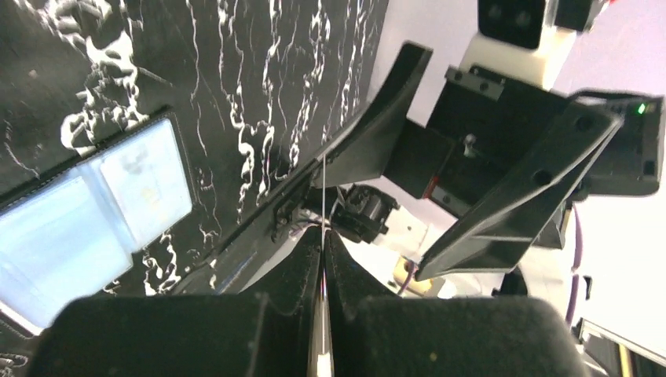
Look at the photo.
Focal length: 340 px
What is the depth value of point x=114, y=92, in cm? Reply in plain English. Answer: Looking through the camera, point x=114, y=92 is about 20.6cm away.
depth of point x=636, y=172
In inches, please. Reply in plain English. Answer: Along the camera's viewing axis, point x=636, y=172 is 9.0in out.
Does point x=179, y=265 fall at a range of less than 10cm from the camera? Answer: no
